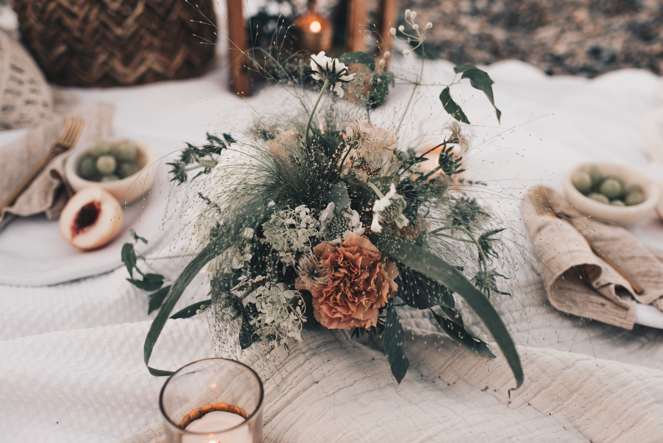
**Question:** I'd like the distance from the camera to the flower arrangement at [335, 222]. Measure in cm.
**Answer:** It's roughly 42.8 cm from the lens.

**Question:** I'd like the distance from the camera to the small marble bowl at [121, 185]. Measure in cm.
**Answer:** It's roughly 66.0 cm from the lens.

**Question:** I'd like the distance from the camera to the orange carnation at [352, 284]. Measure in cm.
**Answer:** It's roughly 41.8 cm from the lens.

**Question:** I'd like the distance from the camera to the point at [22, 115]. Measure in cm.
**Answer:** It's roughly 82.5 cm from the lens.

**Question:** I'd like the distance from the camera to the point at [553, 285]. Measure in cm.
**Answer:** It's roughly 55.4 cm from the lens.

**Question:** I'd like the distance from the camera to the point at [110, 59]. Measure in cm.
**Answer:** It's roughly 98.3 cm from the lens.

